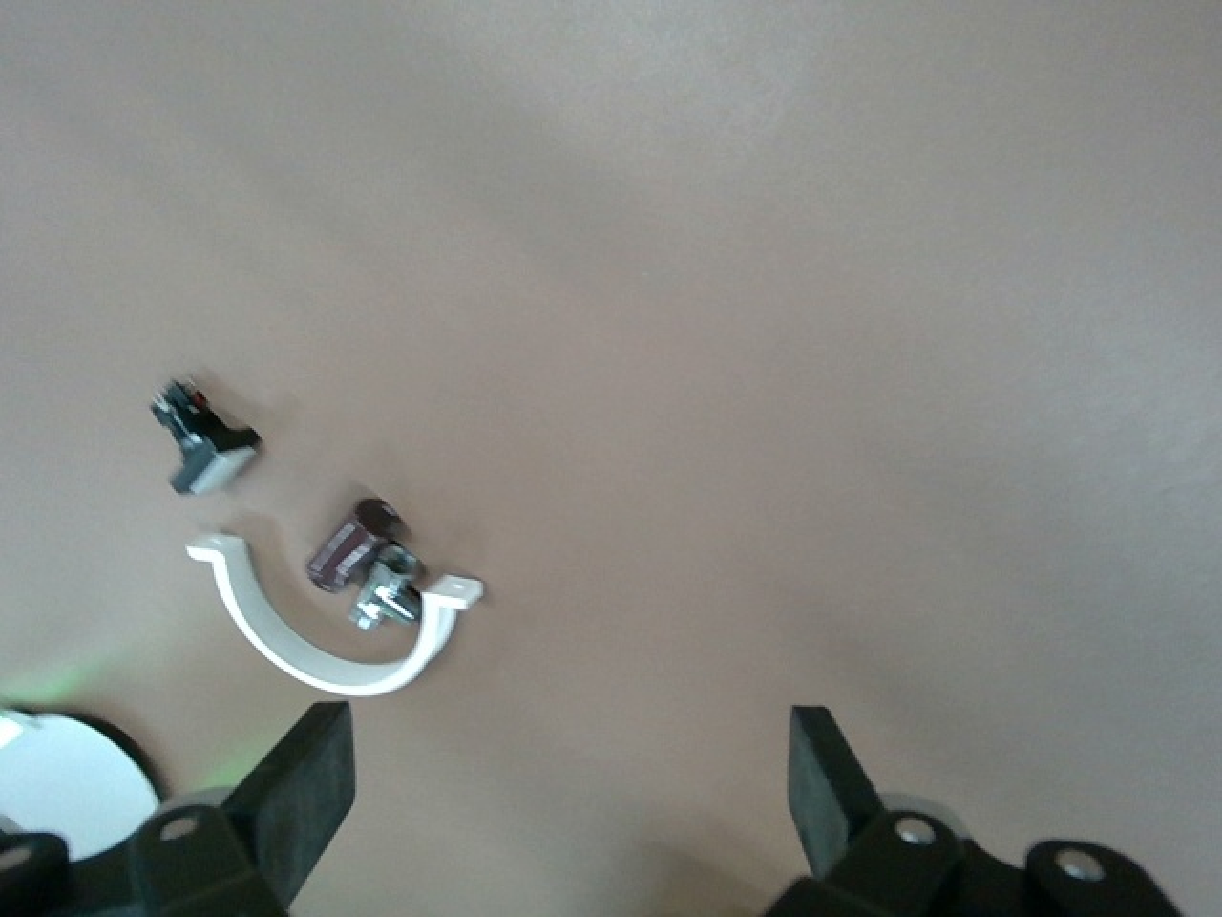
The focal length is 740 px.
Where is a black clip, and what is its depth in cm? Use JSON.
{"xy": [201, 436], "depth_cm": 44.1}
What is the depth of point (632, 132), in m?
0.340
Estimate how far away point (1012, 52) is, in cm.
29.2
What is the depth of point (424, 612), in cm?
43.7
